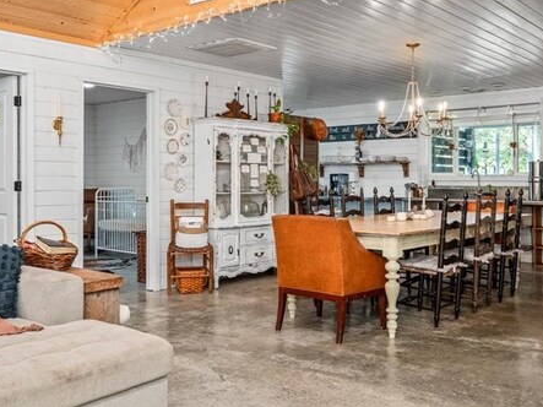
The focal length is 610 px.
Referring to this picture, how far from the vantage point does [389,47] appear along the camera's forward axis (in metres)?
5.84

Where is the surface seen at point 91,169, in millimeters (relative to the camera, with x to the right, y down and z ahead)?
(-3195, -604, 10818)

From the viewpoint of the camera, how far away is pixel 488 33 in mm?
5287

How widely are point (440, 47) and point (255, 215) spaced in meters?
2.79

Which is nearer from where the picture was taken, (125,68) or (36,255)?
(36,255)

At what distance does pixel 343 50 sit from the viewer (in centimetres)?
601

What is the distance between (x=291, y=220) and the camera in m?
4.36

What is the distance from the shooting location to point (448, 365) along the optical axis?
3.76m

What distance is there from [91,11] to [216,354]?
316cm

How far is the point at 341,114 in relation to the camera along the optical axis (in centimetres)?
1035

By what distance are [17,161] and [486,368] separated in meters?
4.20

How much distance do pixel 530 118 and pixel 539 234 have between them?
162 centimetres

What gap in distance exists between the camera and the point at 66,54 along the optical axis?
5614 millimetres

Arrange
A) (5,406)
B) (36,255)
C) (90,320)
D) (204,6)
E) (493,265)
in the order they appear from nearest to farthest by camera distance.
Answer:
(5,406), (90,320), (36,255), (204,6), (493,265)

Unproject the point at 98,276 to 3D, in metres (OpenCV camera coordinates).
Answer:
(-0.97, 0.41, 3.47)

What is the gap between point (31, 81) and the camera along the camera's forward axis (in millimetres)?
5377

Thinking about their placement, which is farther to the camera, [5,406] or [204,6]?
[204,6]

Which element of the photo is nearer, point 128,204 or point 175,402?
point 175,402

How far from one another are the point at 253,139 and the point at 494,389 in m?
4.31

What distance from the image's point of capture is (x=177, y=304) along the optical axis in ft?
18.7

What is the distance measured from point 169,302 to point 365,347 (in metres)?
2.31

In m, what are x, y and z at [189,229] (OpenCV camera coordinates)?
(-0.84, 0.27, 6.22)

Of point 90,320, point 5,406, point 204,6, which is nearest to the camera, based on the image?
point 5,406
